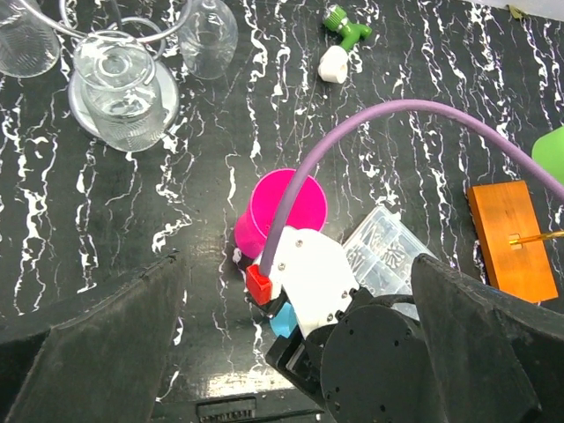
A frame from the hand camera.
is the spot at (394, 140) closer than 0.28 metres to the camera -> No
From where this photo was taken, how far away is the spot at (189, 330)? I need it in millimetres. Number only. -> 503
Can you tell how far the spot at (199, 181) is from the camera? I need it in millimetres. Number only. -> 551
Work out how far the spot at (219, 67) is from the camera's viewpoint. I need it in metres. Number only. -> 0.496
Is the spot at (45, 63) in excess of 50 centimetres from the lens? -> No
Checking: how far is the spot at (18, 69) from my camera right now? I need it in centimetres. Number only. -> 38.4
